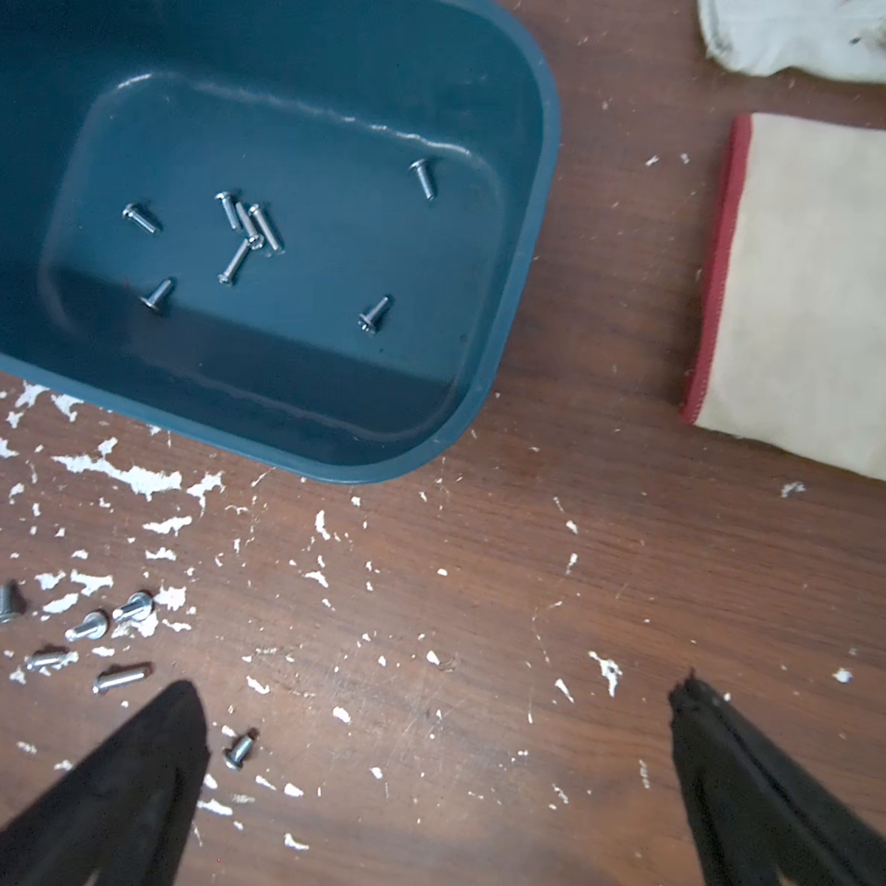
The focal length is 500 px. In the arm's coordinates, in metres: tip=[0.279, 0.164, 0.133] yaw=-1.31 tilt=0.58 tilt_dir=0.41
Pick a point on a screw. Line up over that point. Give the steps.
Screw: pixel (135, 213)
Going straight down, the gripper lands at: (462, 586)
Gap right in the image: about -0.162 m
Gap up in the image: about 0.168 m
Image right, in the arm's axes = (cos(yaw), sin(yaw)) = (cos(-1.31), sin(-1.31)) = (0.258, -0.966)
Image up, in the arm's axes = (-sin(yaw), cos(yaw)) = (0.966, 0.258)
Move = gap right * image right + gap up * image up = -0.162 * (0.258, -0.966) + 0.168 * (0.966, 0.258) = (0.120, 0.200) m
Target = tip + move = (0.279, 0.164) + (0.120, 0.200) = (0.399, 0.364) m
Length of the move = sqrt(0.120^2 + 0.200^2) = 0.233 m
Lined up before the move (within 0.02 m)? 0.233 >= 0.02, so no
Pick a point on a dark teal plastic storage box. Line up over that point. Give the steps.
Dark teal plastic storage box: pixel (86, 105)
Going straight down, the gripper lands at: (462, 586)
Gap right in the image: about -0.187 m
Gap up in the image: about 0.218 m
Image right, in the arm's axes = (cos(yaw), sin(yaw)) = (cos(-1.31), sin(-1.31)) = (0.258, -0.966)
Image up, in the arm's axes = (-sin(yaw), cos(yaw)) = (0.966, 0.258)
Move = gap right * image right + gap up * image up = -0.187 * (0.258, -0.966) + 0.218 * (0.966, 0.258) = (0.162, 0.237) m
Target = tip + move = (0.279, 0.164) + (0.162, 0.237) = (0.441, 0.401) m
Length of the move = sqrt(0.162^2 + 0.237^2) = 0.287 m
Lined up before the move (within 0.02 m)? 0.287 >= 0.02, so no
